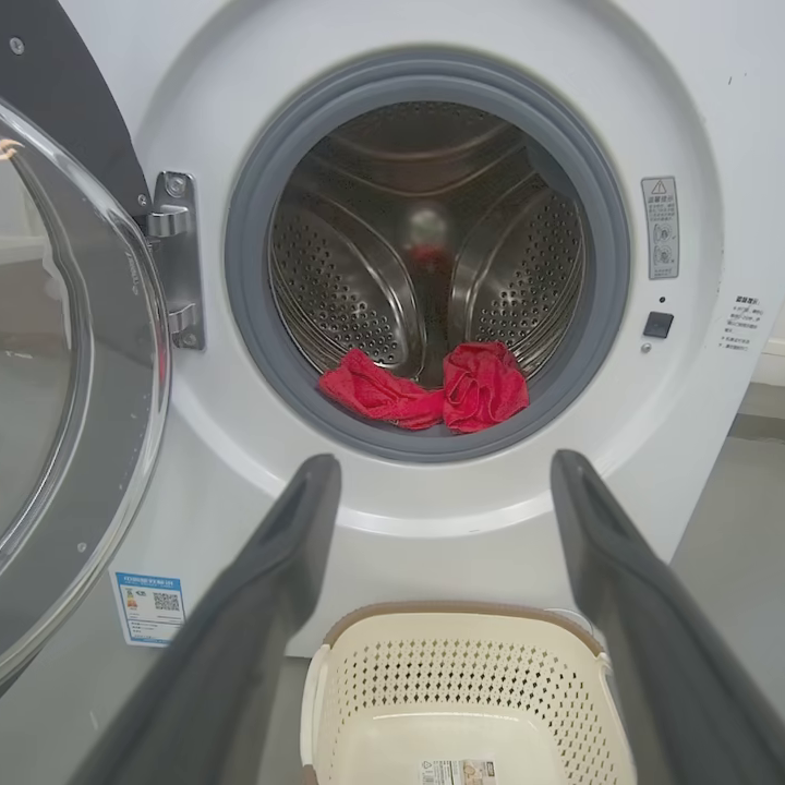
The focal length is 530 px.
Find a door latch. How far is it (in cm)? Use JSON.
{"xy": [174, 246], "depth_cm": 41.5}
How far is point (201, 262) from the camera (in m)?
0.430
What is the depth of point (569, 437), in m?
0.518
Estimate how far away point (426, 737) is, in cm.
58.9
